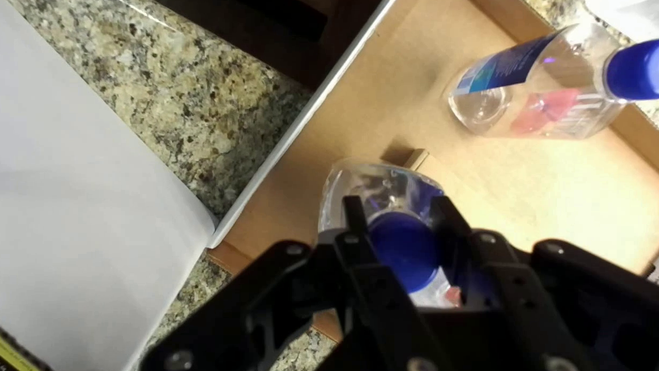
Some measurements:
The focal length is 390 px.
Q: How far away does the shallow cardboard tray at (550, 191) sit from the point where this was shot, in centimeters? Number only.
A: 39.6
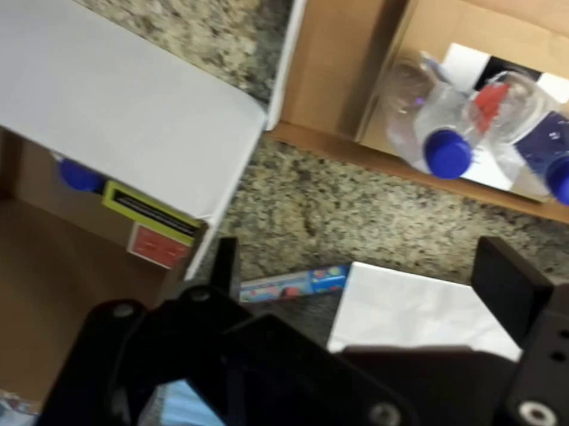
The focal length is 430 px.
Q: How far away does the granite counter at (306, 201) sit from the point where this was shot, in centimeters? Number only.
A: 57.4
